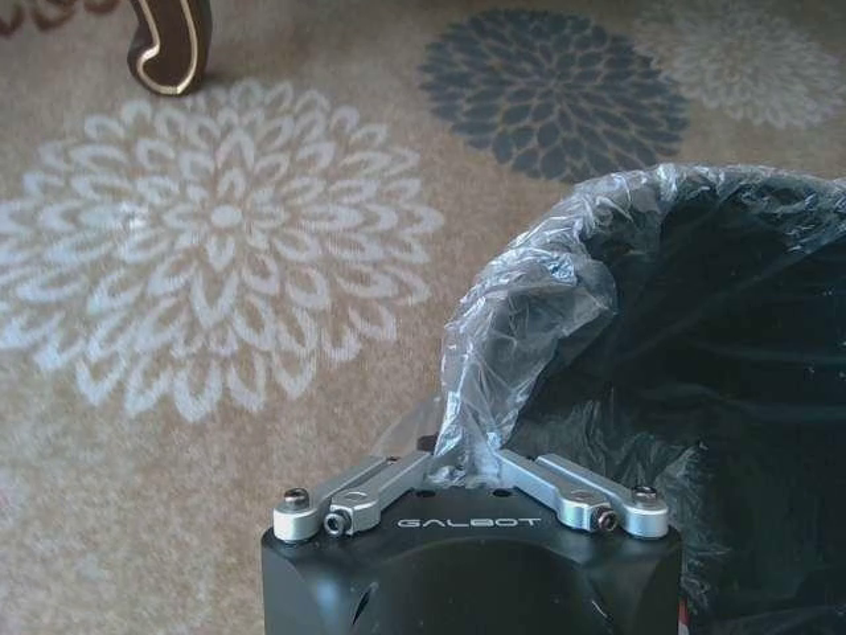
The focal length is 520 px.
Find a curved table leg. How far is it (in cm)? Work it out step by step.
Location: (168, 52)
Edges: (130, 47), (208, 47)
Size in the image = 208 - 130 = 78 px
Actual size ≈ 8.7 cm
Distance from the camera = focal length * actual size / size in the image = 520 * 8.7 / 78 = 58.0 cm
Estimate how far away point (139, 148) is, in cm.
57.8
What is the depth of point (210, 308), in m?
0.490
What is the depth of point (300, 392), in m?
0.460
